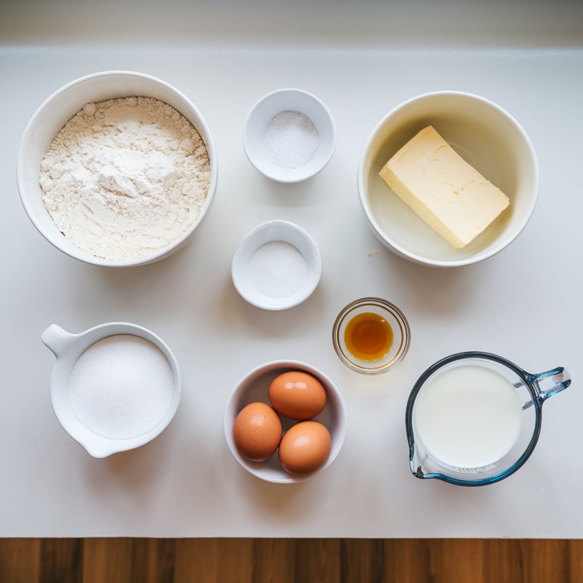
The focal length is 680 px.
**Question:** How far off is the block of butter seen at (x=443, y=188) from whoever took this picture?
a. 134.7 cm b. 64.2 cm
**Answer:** b

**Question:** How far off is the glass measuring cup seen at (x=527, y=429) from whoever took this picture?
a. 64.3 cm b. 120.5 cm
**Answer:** a

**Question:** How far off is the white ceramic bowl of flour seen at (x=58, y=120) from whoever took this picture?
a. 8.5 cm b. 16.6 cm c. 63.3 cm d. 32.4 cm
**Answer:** c

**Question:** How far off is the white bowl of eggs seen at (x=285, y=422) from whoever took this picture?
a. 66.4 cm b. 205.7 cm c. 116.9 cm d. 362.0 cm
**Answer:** a

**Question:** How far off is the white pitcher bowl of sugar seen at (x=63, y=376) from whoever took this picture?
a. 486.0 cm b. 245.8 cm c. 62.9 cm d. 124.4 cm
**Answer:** c

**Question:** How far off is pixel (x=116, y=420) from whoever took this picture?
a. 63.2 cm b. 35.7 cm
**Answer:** a

